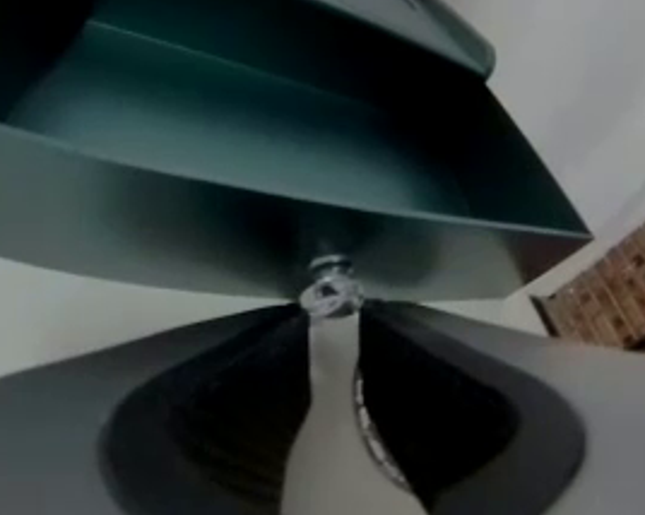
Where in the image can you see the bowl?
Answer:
No bowl in view.
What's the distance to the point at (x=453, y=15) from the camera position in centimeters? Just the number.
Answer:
21.8
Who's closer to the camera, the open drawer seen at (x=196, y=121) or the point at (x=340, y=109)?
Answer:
open drawer seen at (x=196, y=121)
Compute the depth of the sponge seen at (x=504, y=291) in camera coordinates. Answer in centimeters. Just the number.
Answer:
No sponge visible.
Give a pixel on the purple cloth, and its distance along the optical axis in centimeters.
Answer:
Not in frame.
